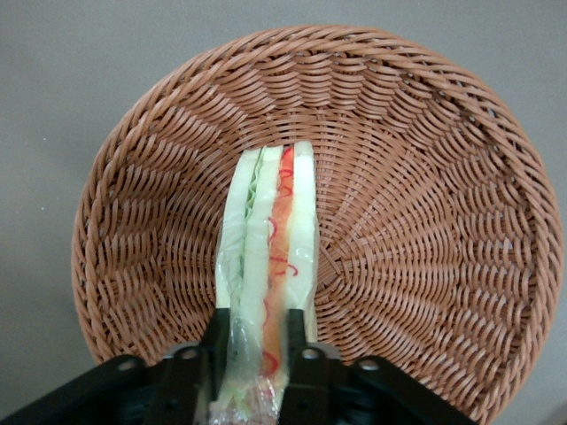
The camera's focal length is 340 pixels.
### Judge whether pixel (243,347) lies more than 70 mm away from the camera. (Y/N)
Y

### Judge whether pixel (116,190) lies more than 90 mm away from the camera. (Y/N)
Y

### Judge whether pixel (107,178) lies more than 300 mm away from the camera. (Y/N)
N

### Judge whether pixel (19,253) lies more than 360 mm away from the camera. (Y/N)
N

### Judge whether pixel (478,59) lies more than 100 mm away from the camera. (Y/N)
Y

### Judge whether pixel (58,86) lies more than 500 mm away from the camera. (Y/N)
N

